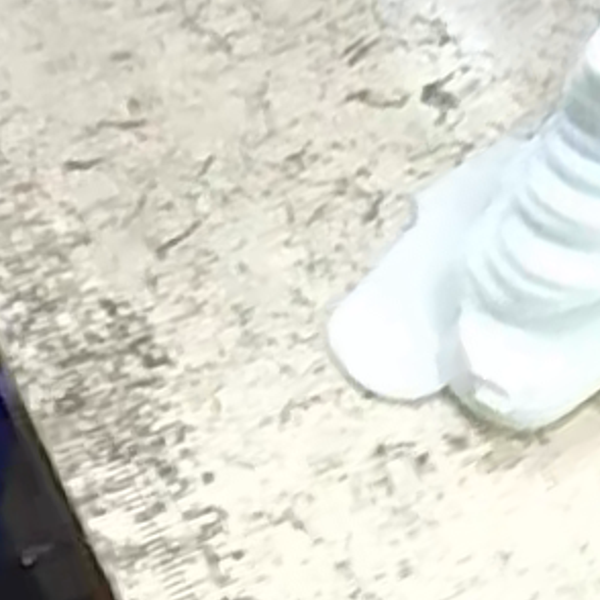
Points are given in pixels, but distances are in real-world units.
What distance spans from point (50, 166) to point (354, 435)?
7.62 inches

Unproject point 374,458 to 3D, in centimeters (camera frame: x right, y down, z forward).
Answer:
(3.0, 6.3, 51.0)

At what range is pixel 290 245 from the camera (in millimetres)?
575

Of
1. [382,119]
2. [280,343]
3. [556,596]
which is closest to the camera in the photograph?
[556,596]

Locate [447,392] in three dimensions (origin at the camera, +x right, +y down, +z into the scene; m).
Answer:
(0.061, 0.038, 0.528)

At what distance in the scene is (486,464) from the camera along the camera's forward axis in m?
0.514

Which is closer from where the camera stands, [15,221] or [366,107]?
[15,221]

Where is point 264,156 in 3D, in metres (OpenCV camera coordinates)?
(-0.017, -0.069, 0.611)

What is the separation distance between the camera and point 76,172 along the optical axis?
0.588 m

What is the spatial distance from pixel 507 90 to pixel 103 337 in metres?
0.263

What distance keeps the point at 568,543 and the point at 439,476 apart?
0.056 meters

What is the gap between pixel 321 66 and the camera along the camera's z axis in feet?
2.164

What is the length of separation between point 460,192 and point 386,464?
0.482ft

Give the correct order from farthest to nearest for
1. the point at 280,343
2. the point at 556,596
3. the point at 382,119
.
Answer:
the point at 382,119, the point at 280,343, the point at 556,596

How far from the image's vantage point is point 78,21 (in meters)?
0.651

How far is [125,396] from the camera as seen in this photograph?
0.512 meters

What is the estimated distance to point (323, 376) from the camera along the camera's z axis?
53.2 cm

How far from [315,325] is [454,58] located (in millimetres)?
202

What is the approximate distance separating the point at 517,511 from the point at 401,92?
24.2cm

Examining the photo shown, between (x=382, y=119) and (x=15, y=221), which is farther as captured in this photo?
(x=382, y=119)

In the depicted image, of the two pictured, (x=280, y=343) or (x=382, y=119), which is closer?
(x=280, y=343)

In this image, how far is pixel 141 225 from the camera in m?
0.575

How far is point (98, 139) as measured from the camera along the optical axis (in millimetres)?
603
